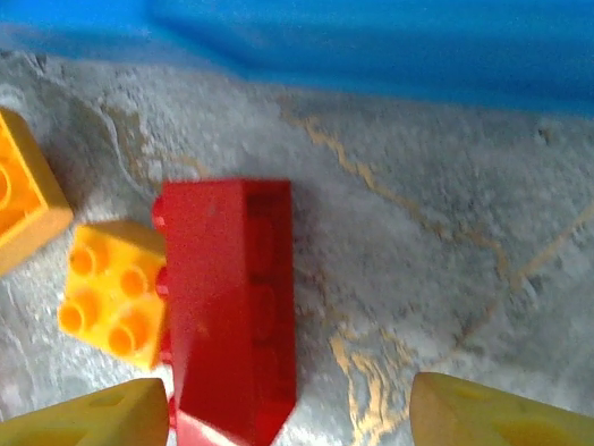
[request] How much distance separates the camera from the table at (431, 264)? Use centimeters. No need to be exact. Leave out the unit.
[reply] 11
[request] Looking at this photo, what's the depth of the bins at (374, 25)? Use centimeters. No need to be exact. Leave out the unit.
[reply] 6
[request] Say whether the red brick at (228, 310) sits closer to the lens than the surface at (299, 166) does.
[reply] Yes.
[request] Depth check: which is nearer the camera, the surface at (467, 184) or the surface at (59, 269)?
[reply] surface at (467, 184)
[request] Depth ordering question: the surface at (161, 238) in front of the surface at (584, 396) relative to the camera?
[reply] No.
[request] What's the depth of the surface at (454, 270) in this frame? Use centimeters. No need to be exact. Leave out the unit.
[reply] 11
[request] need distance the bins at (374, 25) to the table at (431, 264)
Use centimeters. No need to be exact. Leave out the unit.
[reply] 7
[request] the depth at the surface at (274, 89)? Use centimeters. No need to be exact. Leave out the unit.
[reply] 12
